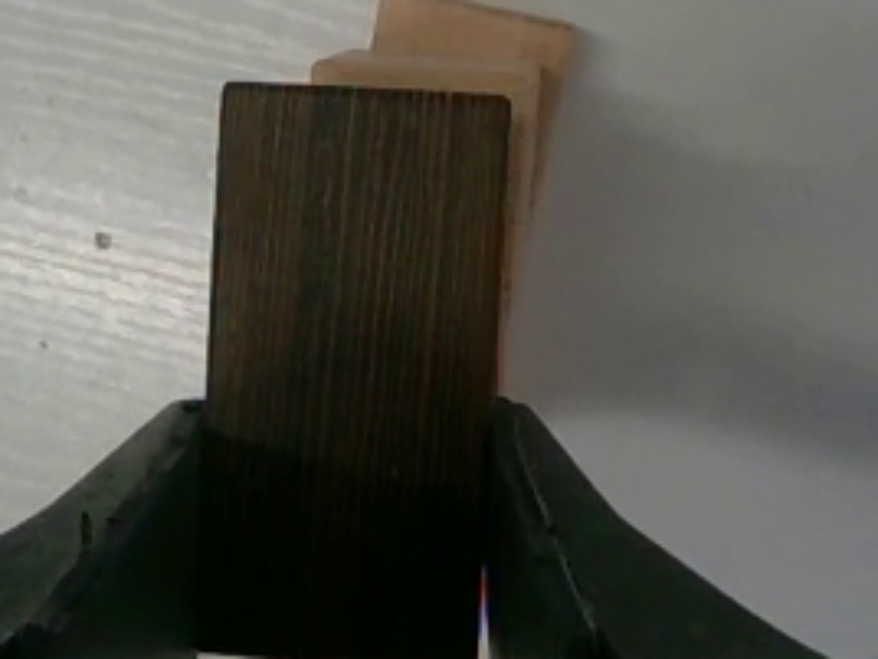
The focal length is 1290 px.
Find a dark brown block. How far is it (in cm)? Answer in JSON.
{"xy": [362, 198], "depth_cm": 13.1}
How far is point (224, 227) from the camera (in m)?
0.132
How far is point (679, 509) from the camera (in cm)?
22.2
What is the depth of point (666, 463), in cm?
22.0
